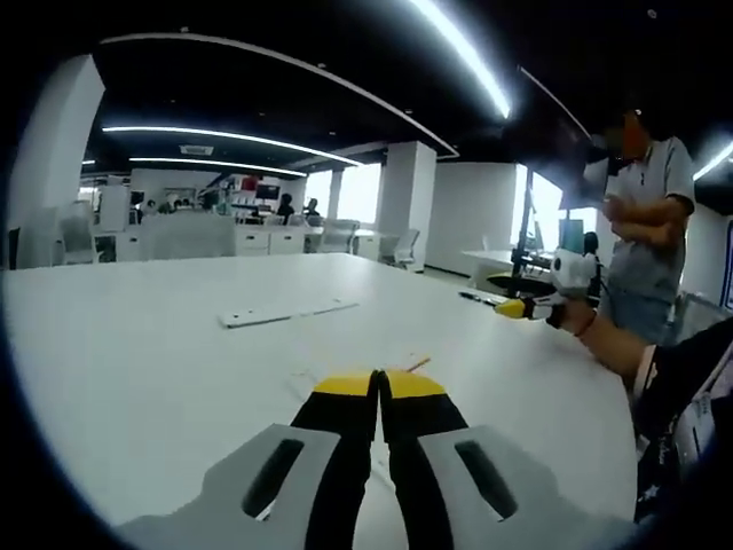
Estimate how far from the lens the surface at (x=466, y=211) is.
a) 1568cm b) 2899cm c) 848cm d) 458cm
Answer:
d
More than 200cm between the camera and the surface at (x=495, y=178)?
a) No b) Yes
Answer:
b
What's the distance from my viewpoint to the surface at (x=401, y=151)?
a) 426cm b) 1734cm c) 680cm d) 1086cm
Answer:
a
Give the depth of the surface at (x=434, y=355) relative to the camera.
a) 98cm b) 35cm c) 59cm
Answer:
b
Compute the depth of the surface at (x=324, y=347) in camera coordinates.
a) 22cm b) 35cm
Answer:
b
